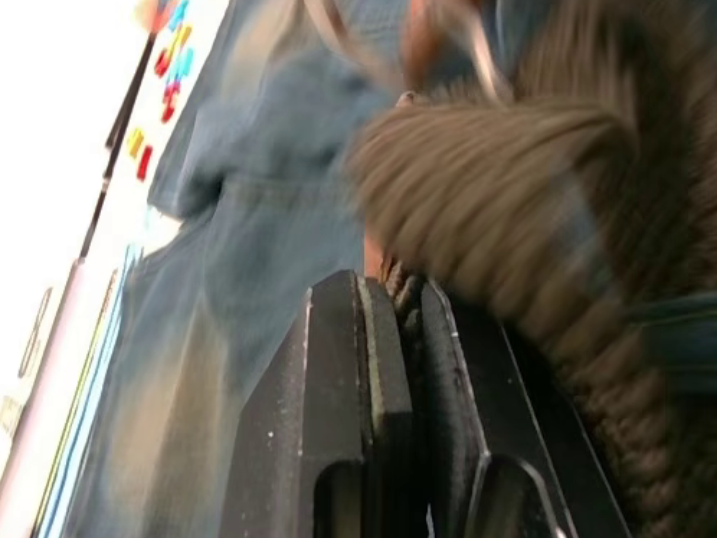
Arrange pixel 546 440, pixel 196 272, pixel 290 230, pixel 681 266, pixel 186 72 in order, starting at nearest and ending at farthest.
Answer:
pixel 546 440 → pixel 681 266 → pixel 290 230 → pixel 196 272 → pixel 186 72

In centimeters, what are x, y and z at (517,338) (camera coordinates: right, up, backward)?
(1.8, -0.8, -6.5)

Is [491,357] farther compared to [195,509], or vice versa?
[195,509]

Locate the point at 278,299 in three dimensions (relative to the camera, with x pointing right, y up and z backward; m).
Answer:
(-0.037, -0.014, -0.259)

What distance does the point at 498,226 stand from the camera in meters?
0.064

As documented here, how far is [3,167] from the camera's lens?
57.2 centimetres

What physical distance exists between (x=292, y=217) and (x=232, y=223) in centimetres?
4.7

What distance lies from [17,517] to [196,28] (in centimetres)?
44.9

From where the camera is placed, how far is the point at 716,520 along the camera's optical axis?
66mm

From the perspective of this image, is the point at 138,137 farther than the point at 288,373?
Yes

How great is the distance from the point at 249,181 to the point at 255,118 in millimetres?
39

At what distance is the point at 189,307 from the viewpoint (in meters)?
0.332

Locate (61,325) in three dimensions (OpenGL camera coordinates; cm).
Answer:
(-22.6, -4.3, -43.0)

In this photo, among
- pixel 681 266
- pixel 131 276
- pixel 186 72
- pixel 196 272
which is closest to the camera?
pixel 681 266

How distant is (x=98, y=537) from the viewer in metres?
0.347

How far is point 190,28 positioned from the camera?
0.569 meters

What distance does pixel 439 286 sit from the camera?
7.0 cm

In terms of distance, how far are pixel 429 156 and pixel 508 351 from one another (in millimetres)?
27

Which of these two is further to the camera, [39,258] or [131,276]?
[39,258]

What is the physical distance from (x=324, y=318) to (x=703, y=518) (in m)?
0.050

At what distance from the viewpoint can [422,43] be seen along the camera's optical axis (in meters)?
0.103

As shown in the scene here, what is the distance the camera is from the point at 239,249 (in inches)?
11.32
